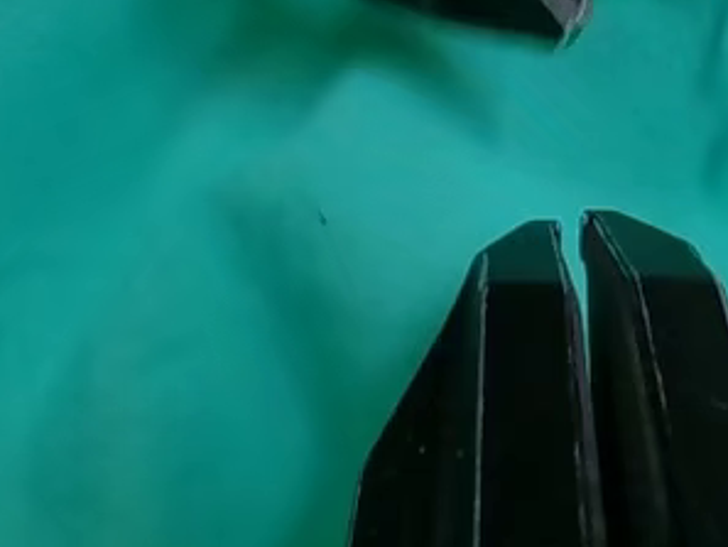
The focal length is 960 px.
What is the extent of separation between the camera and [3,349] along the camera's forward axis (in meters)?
0.115

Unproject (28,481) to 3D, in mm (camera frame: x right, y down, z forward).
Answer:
(-33, 20, 105)

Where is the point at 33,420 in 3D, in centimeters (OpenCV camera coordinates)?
(-3.4, 1.5, 10.9)

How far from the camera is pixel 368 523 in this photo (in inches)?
2.56

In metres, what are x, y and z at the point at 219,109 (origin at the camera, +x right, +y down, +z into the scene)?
(-0.020, -0.024, 0.141)

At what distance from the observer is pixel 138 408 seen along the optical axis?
10.7 centimetres

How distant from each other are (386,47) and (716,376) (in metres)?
0.100

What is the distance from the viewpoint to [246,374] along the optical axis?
107 millimetres

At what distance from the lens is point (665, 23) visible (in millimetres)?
150

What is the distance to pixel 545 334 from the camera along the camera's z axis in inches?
2.81

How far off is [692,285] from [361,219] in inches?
2.23

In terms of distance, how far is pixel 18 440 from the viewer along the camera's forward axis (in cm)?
10.8

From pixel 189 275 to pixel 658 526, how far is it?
0.234 feet

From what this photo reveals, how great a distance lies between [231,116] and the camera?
0.459 feet

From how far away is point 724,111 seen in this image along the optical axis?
14.0cm
